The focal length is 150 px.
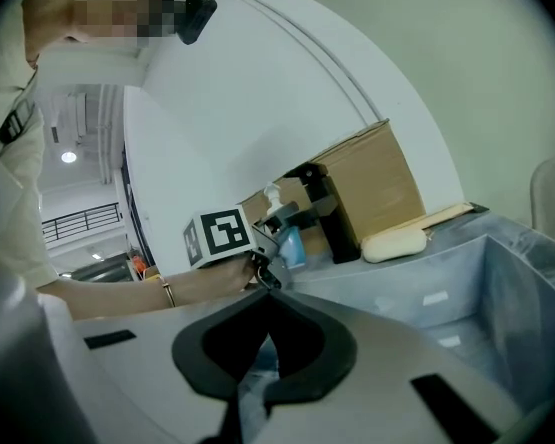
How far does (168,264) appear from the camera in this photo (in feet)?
3.977

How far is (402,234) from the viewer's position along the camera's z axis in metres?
0.176

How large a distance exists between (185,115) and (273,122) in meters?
0.535

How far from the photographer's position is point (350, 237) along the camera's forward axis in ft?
0.785

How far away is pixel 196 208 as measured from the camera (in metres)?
0.660

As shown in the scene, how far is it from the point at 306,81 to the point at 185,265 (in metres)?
1.154

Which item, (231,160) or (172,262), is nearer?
(231,160)

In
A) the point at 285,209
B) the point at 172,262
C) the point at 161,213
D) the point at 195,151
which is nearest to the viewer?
the point at 285,209

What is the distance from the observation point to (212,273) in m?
0.173

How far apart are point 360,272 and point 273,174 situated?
313mm

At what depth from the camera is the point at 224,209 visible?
18.4cm

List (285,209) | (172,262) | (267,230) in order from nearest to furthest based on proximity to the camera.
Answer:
1. (267,230)
2. (285,209)
3. (172,262)

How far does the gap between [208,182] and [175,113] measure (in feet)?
1.674

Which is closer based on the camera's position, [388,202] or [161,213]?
[388,202]

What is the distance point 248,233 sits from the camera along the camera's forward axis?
18.8cm

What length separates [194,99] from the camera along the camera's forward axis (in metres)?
0.507

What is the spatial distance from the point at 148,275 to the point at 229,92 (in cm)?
251.2

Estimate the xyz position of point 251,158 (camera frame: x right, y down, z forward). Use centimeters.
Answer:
(-7.7, -18.9, 42.5)

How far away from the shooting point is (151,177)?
99.1 centimetres

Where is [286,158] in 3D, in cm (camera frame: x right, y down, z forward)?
(2.3, -16.2, 36.7)

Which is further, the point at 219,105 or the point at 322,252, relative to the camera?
the point at 219,105

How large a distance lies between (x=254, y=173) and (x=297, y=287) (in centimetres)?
33.1

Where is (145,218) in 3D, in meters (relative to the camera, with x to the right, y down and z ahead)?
(-1.494, -0.034, 1.385)
